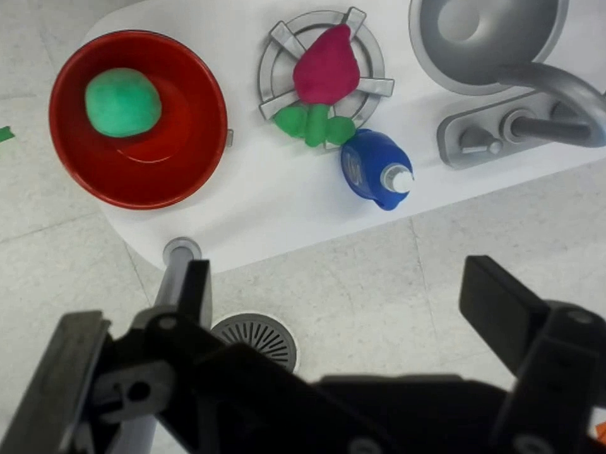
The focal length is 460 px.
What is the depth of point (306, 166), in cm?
49.8
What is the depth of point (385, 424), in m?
0.081
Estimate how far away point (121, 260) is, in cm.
100.9
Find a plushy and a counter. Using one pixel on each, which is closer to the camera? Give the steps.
Plushy: pixel (123, 103), depth: about 40.0 cm
Counter: pixel (268, 198), depth: about 50.7 cm
Compare the depths: 40.0 < 50.7
Answer: plushy
